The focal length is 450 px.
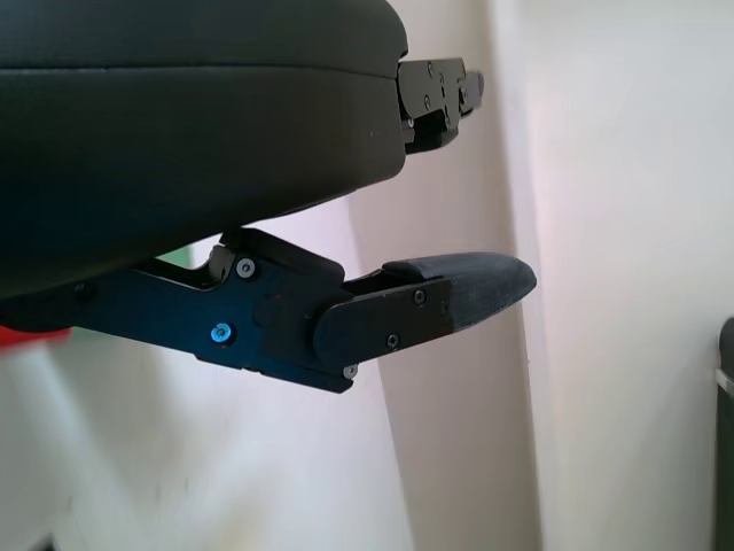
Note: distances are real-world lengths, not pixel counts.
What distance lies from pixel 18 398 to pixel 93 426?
0.119ft

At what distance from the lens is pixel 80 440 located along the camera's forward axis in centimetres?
19.8

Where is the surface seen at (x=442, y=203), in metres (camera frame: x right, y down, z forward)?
(0.079, -0.071, 0.469)

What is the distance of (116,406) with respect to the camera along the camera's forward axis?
21.5 cm

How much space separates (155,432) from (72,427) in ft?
0.15

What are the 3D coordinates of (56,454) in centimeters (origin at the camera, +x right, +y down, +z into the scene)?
(-13.1, 7.7, 18.8)

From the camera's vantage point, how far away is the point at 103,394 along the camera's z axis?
21.1cm

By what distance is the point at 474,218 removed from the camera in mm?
469

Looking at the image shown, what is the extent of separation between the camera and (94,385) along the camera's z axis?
0.21 m

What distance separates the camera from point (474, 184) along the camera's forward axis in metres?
0.46

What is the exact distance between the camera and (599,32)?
41.9 cm

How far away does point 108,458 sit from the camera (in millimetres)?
209

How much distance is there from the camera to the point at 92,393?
0.20m

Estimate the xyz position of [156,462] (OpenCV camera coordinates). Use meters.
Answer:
(-0.110, 0.100, 0.234)
